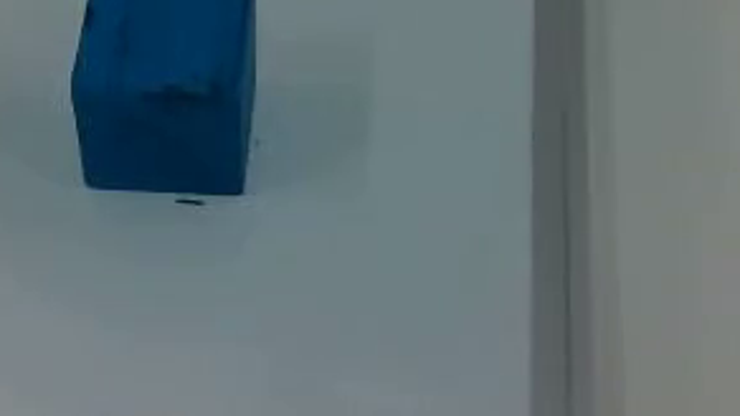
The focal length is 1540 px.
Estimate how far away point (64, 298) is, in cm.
45.6
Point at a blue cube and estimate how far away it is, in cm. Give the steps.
Location: (163, 82)
Endpoints: (72, 74), (251, 83)
Span in the image = sqrt((251 - 72)**2 + (83 - 74)**2) = 179 px
Actual span ~ 5.3 cm
Depth = focal length * actual span / span in the image = 1540 * 5.3 / 179 = 45.6 cm
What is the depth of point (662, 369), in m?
0.438
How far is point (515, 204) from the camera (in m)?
0.472
